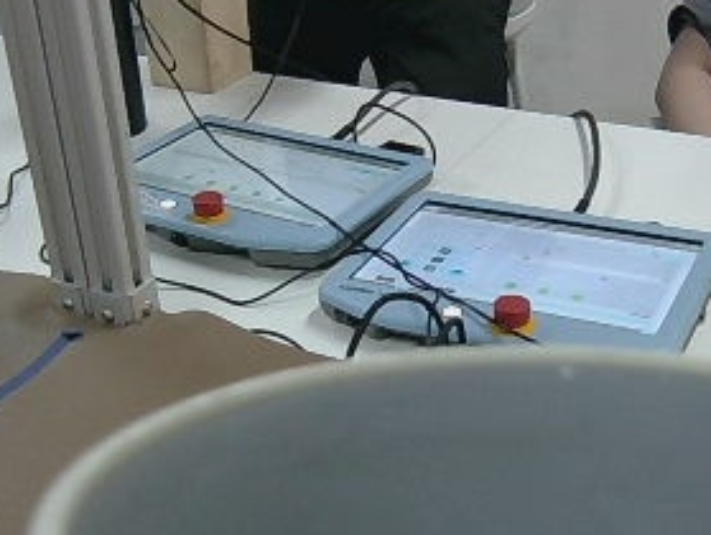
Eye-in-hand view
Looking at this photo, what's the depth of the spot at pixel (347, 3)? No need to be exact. 1.73 m
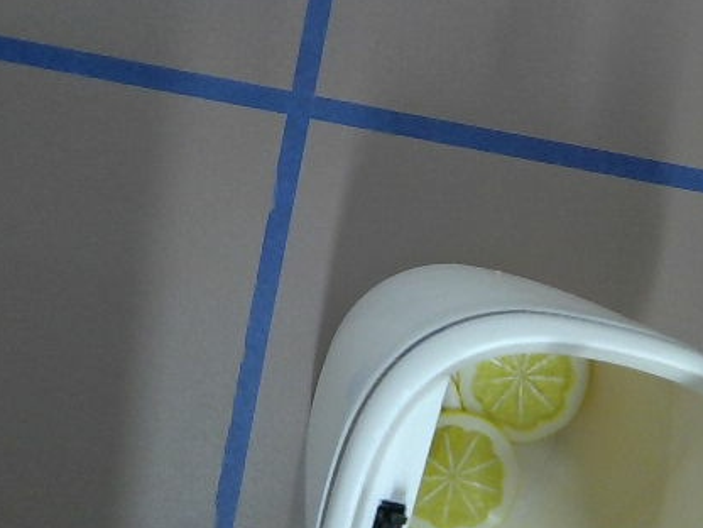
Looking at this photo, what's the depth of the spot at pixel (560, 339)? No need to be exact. 0.21 m
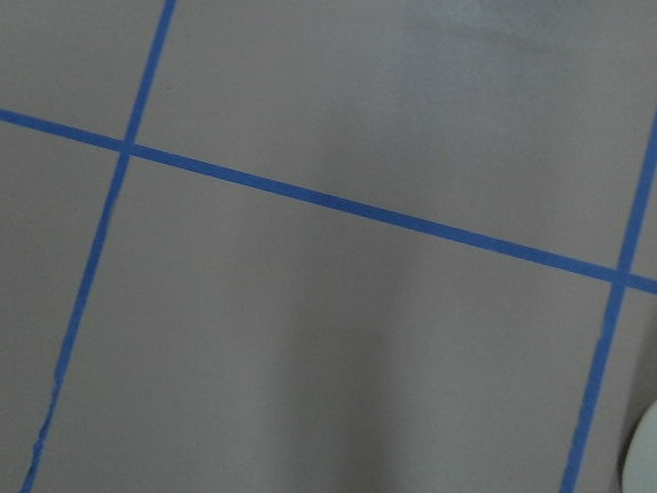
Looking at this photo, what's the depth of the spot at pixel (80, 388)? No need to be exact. 0.44 m
